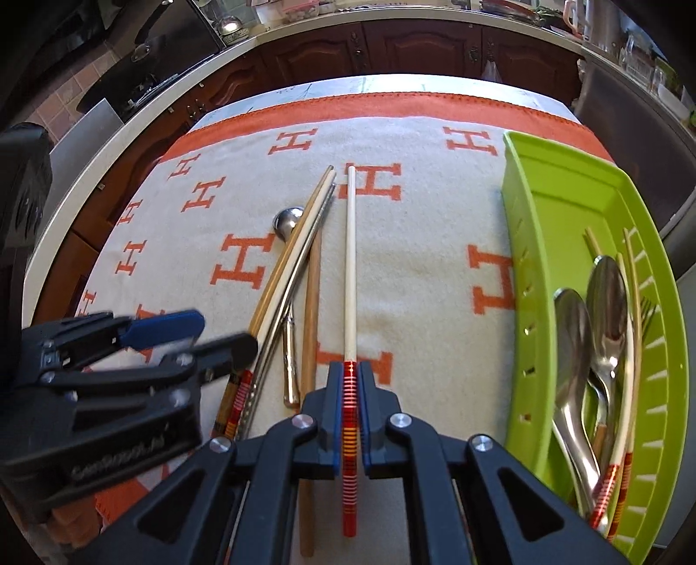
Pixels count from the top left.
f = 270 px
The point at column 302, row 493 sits 10.8 centimetres from the camera.
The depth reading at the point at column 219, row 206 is 21.3 centimetres.
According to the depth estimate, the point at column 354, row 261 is 15.6 centimetres from the camera.
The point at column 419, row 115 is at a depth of 22.1 centimetres.
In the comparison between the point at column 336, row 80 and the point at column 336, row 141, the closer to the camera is the point at column 336, row 141.
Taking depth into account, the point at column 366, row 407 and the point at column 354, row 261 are 9.2 centimetres apart.
